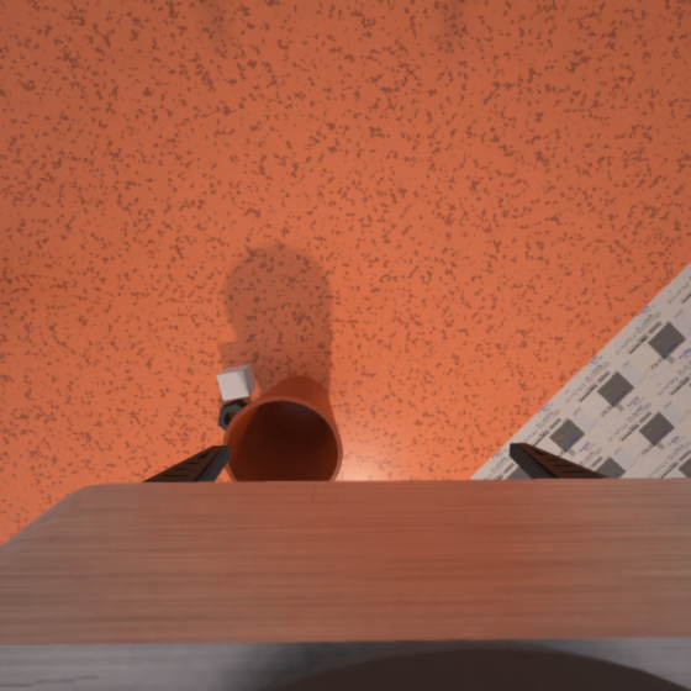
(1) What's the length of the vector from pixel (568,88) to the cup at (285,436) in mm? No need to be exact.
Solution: 356
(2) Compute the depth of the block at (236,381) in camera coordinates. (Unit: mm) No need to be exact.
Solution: 271
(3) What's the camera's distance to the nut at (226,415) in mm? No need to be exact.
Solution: 291
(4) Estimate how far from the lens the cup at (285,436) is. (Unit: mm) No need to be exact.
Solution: 288
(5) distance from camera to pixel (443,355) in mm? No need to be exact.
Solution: 292
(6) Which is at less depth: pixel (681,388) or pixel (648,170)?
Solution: pixel (648,170)
